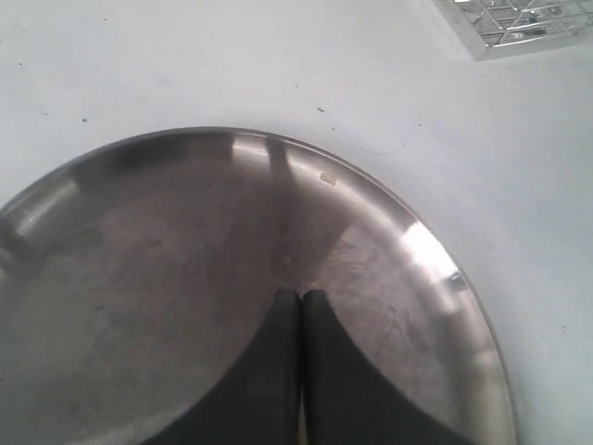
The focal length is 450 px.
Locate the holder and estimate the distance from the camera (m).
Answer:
(519, 23), 0.437 m

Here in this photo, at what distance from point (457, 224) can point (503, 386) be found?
98mm

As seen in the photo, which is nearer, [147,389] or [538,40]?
[147,389]

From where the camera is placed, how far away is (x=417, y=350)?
23.6 cm

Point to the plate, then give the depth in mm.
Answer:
[139,277], 211 mm

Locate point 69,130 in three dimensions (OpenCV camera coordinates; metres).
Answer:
(-0.121, -0.038, 0.246)

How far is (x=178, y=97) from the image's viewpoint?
281mm

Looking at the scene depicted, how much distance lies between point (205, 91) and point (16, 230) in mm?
139

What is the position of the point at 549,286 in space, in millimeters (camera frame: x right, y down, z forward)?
(162, 53, 293)

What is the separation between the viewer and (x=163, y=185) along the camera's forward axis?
23.9 centimetres

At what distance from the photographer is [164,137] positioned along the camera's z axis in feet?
0.814

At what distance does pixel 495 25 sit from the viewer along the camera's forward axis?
1.381 ft

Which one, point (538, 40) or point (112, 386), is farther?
point (538, 40)

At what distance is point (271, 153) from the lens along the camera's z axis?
0.268m

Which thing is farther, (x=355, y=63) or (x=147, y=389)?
(x=355, y=63)

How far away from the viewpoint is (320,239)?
0.253 meters

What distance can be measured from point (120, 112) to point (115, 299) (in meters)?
0.113

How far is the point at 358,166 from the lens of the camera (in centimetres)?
29.5

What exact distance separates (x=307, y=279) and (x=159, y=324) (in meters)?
0.076
